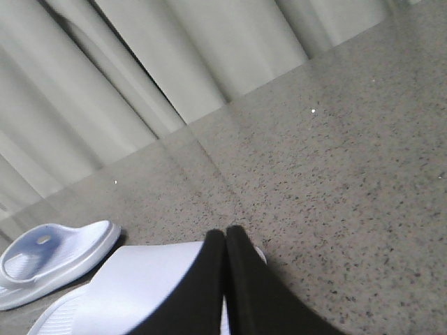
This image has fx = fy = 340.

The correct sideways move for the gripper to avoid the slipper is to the right.
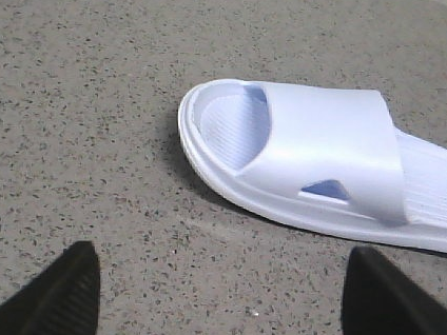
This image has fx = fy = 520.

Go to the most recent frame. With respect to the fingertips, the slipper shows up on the right side of the frame.
